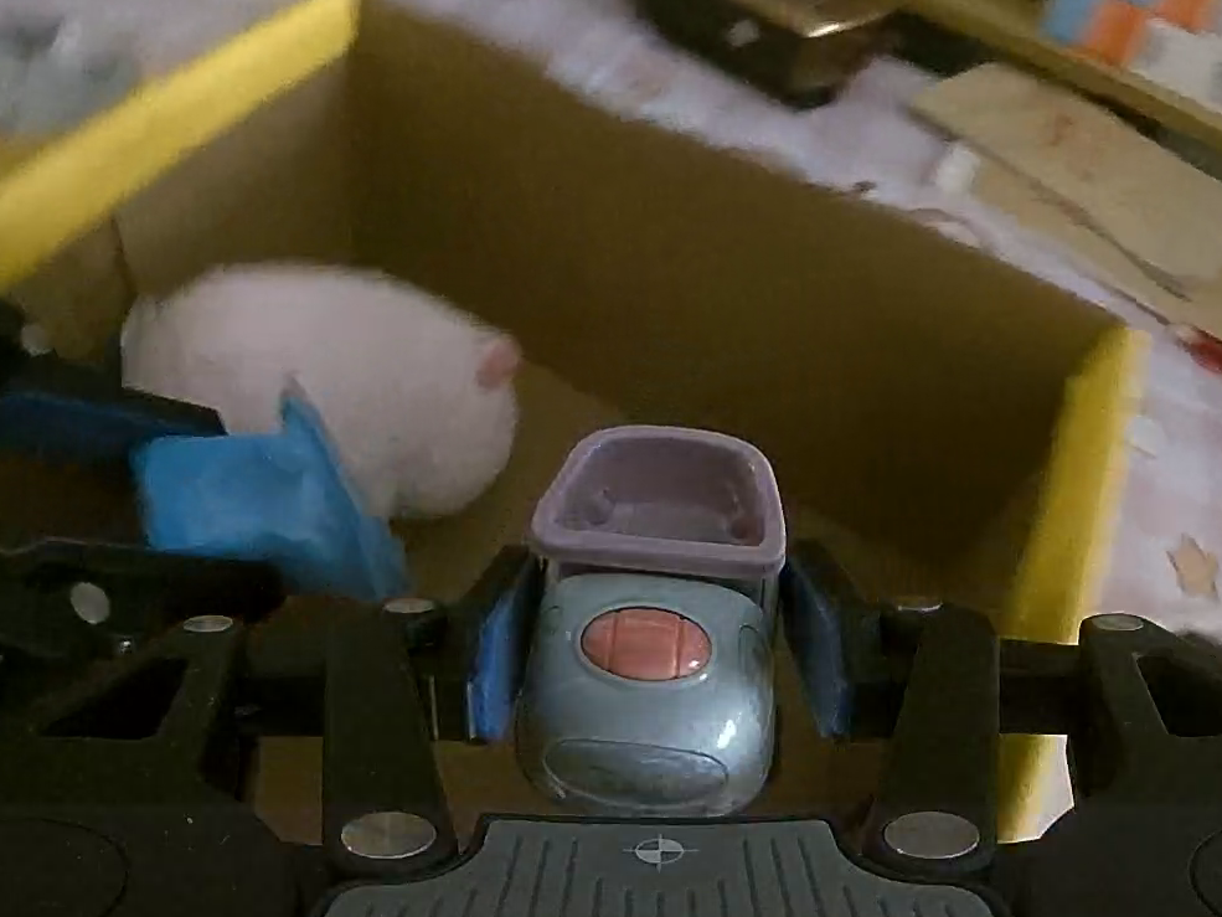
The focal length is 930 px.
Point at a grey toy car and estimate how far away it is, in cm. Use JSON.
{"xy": [649, 676], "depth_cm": 11.0}
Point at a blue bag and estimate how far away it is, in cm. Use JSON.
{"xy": [264, 509], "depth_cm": 15.6}
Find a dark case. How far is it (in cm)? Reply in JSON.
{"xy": [748, 6], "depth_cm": 43.1}
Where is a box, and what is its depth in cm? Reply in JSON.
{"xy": [1083, 478], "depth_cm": 17.6}
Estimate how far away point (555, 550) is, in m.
0.122
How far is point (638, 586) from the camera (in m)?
0.119
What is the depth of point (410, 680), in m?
0.080
